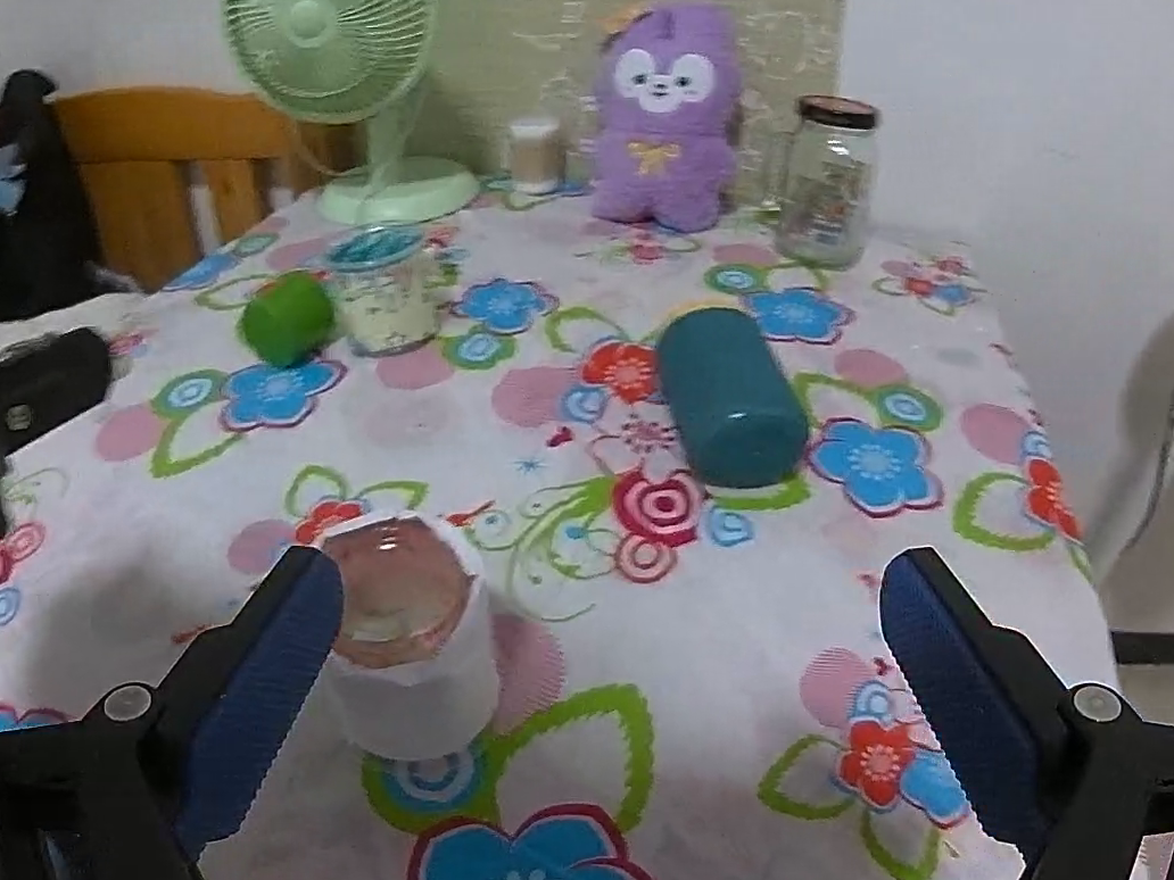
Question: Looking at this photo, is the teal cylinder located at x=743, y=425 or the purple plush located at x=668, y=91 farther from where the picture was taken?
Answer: The purple plush, I'd say.

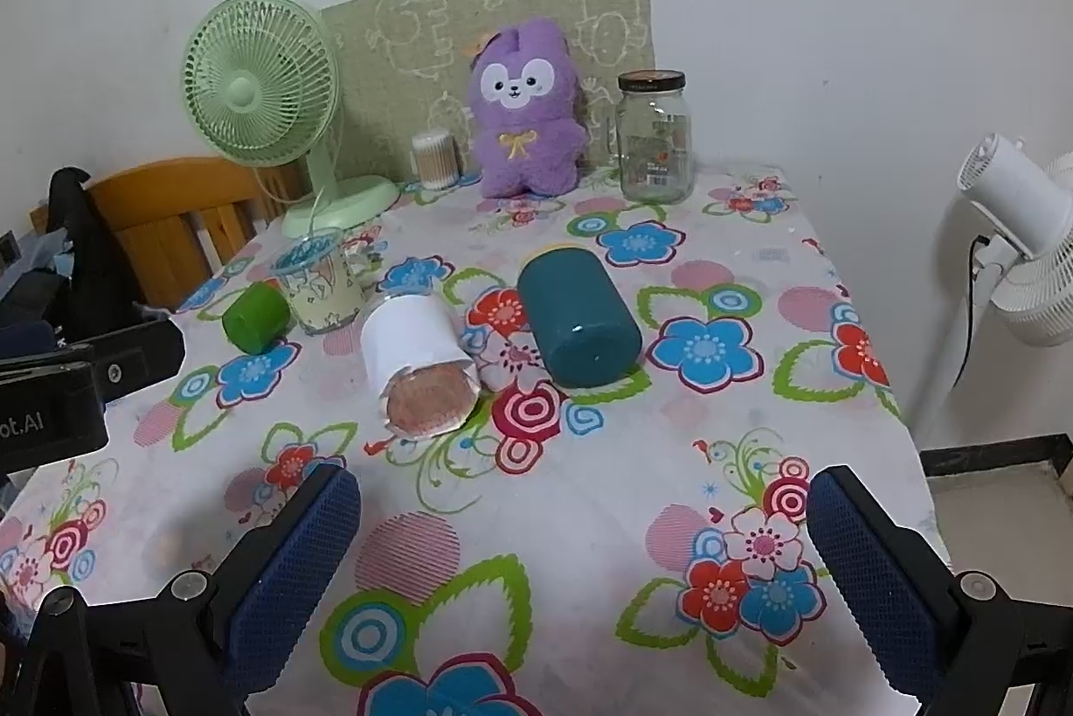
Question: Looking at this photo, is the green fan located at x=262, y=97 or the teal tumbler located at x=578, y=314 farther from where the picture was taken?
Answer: The green fan, I'd say.

